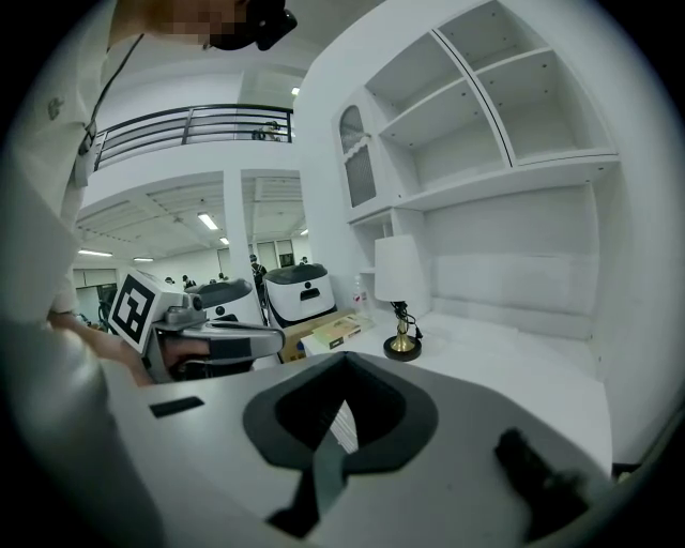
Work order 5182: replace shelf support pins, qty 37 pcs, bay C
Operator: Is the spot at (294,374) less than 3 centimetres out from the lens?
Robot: Nope
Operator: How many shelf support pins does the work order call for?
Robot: 37 pcs
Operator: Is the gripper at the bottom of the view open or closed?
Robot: I can't tell for sure, since the jaws aren't clearly visible from this angle.
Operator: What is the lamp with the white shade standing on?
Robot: It's standing on the white desk, below the shelves.
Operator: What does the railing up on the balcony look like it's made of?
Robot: It looks like dark painted metal.
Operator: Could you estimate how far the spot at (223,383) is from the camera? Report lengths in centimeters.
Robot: 5.1
